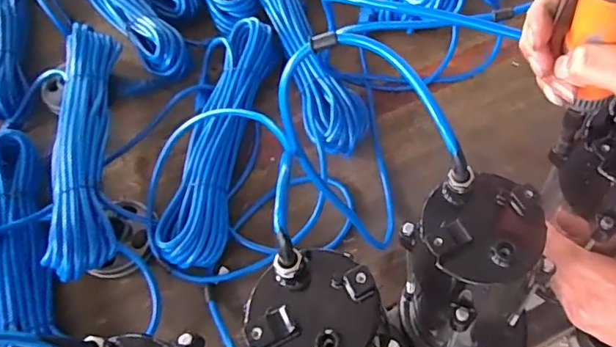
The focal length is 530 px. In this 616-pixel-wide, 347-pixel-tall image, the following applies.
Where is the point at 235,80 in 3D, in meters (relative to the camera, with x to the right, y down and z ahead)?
(-0.090, -0.120, 0.699)

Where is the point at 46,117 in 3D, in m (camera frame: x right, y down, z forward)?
(-0.355, -0.077, 0.782)

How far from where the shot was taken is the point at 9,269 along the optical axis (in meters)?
0.615

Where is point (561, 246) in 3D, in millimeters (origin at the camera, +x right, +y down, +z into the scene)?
(213, 61, 420)

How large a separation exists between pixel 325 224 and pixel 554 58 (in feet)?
1.207

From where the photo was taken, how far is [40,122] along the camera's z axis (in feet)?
2.555

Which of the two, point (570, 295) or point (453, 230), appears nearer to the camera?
point (453, 230)

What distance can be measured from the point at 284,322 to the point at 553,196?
0.284m

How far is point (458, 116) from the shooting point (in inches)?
26.41

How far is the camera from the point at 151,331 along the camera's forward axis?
0.586m

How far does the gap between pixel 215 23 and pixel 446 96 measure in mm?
352

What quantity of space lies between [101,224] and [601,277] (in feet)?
1.649

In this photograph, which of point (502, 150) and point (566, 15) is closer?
point (566, 15)

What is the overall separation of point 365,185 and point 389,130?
0.084m

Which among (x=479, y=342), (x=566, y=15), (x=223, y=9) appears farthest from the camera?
(x=223, y=9)

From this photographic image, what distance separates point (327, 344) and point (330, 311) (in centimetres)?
2.1

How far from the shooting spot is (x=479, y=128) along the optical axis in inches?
25.94

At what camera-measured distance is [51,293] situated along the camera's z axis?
2.026ft

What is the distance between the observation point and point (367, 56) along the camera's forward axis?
28.09 inches

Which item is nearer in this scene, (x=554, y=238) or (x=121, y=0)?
(x=554, y=238)

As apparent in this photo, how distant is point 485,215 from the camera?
1.142 feet

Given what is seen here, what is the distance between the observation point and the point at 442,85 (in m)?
0.697

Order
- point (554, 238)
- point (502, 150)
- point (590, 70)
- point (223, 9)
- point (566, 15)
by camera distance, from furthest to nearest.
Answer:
point (223, 9), point (502, 150), point (554, 238), point (566, 15), point (590, 70)
